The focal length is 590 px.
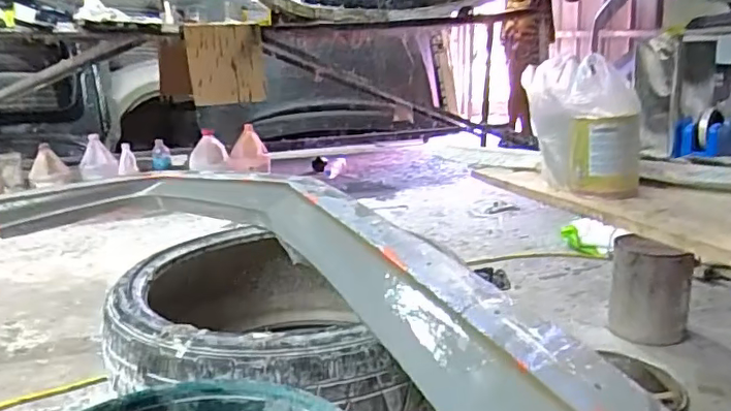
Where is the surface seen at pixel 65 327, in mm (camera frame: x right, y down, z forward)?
(-731, 298, 1441)

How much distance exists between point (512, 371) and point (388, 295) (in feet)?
0.72

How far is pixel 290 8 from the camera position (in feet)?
9.00

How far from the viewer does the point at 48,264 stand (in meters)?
1.90

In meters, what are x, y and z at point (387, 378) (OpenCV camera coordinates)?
(0.030, 0.237, 0.810)

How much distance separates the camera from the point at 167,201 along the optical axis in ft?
4.72

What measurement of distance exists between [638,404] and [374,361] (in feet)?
1.27

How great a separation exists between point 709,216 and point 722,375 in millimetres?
576

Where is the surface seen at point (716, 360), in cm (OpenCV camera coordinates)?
(74.0, 32.8, 125.0)

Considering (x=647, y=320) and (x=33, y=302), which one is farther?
(x=33, y=302)

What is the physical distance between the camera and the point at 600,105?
92.0cm

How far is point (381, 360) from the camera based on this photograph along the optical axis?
31.48 inches

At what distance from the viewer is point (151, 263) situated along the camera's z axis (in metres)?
1.11

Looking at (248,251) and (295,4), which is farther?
(295,4)

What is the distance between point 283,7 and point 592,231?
1751 mm

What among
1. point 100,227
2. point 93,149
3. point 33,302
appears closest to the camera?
point 33,302

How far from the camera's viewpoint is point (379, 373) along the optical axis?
31.43 inches

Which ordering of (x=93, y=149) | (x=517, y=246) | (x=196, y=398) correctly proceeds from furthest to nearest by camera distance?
(x=93, y=149)
(x=517, y=246)
(x=196, y=398)

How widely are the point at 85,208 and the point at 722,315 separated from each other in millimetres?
1581

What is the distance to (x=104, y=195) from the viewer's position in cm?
146.0

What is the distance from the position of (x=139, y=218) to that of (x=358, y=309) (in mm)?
1884

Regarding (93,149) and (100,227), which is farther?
(93,149)

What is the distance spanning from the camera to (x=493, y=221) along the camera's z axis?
2.39m
